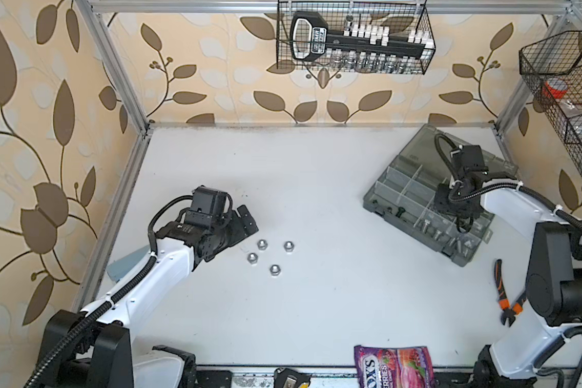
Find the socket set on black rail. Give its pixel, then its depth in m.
(355, 47), 0.864 m
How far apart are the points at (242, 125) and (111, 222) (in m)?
0.486
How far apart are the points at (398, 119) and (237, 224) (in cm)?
70.1
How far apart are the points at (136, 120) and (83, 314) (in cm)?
88.4
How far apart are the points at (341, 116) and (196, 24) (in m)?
0.524
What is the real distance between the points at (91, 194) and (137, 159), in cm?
22.0
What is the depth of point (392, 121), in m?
1.255
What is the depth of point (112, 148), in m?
1.074
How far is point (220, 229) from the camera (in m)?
0.715
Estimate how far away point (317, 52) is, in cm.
89.2
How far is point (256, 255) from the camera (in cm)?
93.9
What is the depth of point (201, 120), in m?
1.259
